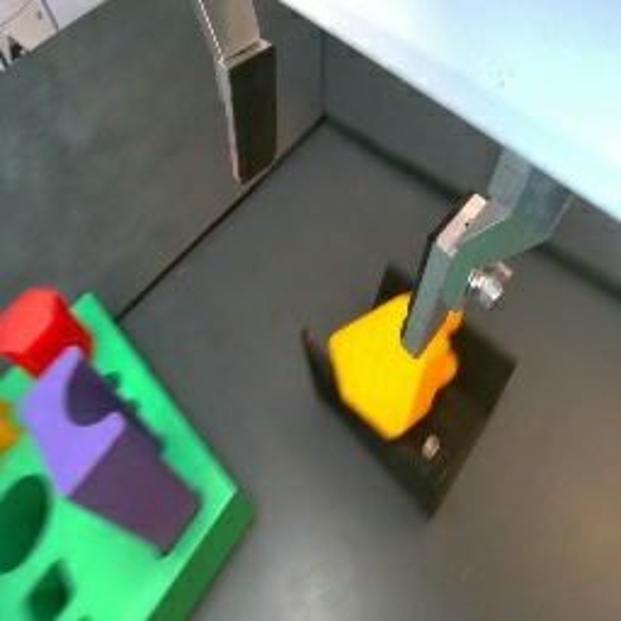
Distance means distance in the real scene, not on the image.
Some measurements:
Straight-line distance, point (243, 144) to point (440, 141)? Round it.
32 centimetres
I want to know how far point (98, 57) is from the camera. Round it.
40 centimetres
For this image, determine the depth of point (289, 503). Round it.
30 centimetres
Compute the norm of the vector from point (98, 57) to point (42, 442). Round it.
34 centimetres
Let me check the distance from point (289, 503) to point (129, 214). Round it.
29 centimetres
